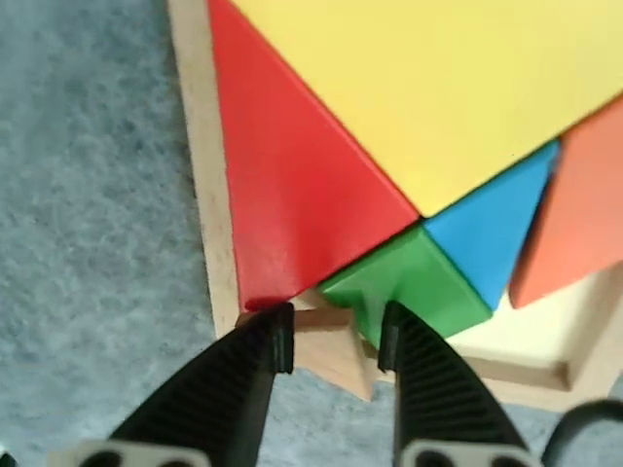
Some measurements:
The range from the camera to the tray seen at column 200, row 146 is 0.110 meters.
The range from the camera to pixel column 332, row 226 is 0.115 meters.
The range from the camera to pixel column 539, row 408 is 0.138 meters.
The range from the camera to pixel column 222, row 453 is 0.077 meters.
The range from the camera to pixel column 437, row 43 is 0.088 meters.
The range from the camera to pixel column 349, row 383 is 0.134 meters.
